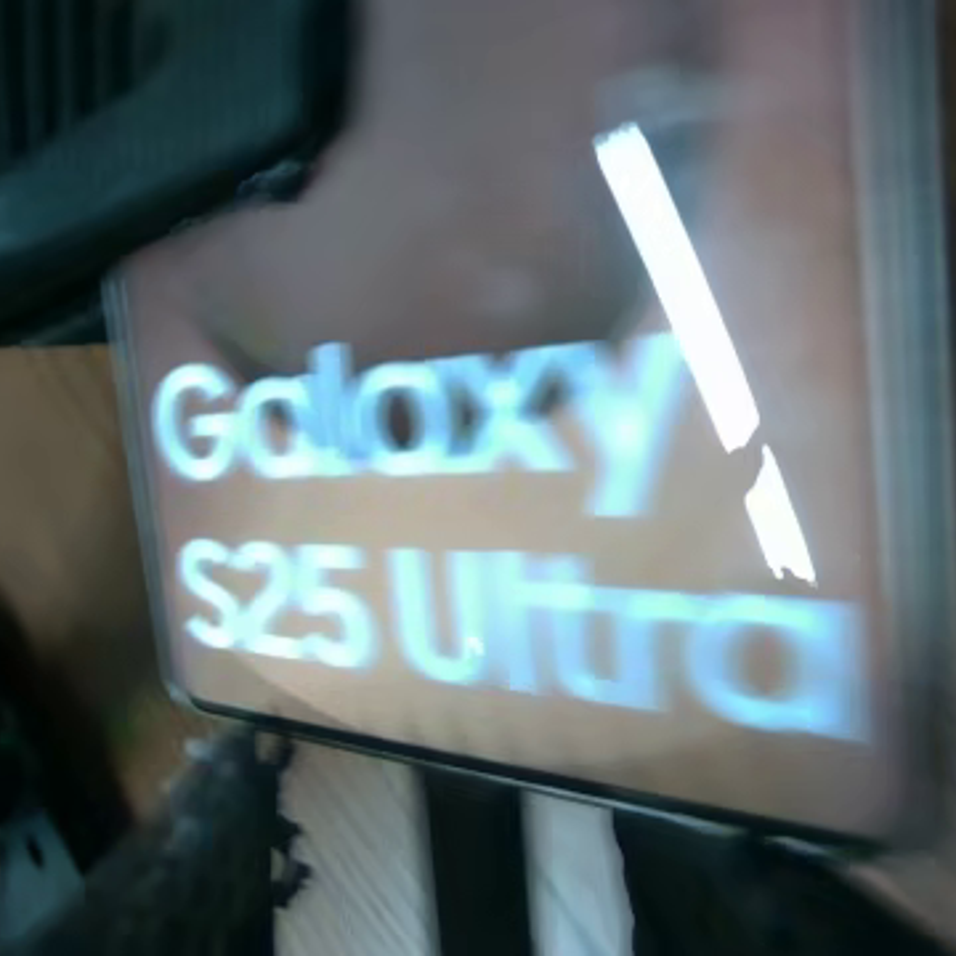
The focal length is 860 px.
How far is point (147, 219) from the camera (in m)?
0.078
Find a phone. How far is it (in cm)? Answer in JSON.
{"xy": [540, 375], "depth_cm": 6.4}
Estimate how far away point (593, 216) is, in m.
0.061
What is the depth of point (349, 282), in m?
0.071
